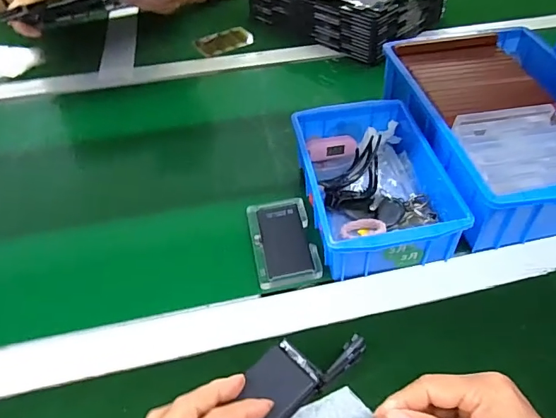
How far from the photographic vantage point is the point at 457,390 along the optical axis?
0.267 meters

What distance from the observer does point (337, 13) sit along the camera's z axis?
0.675m

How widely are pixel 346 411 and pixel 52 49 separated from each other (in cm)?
78.8

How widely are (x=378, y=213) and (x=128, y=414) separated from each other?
0.918 feet

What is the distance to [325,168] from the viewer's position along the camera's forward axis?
1.726 feet

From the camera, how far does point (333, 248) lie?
377mm

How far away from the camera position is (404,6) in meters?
0.662

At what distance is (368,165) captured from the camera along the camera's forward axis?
19.02 inches

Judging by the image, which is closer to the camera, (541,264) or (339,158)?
(541,264)

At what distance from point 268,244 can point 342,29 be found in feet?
1.353

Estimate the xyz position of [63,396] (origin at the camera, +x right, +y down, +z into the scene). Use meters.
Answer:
(-0.168, 0.147, 0.374)

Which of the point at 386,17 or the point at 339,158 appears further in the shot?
the point at 386,17

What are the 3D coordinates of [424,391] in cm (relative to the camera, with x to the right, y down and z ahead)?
(9.3, 11.5, 27.8)

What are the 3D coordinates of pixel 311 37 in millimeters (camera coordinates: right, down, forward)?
(59, -288, 744)

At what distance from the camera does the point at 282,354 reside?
1.150 ft

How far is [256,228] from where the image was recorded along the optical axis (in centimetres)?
46.7

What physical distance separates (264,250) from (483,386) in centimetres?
24.1

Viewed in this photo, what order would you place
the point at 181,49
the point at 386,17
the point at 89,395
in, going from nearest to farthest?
the point at 89,395, the point at 386,17, the point at 181,49

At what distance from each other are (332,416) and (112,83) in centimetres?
56.5

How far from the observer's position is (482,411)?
25.6 centimetres

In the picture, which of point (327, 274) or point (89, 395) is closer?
point (89, 395)

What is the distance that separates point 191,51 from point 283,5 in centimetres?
17.3

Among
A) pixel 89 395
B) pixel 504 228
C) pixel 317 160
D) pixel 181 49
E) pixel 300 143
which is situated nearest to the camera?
pixel 89 395
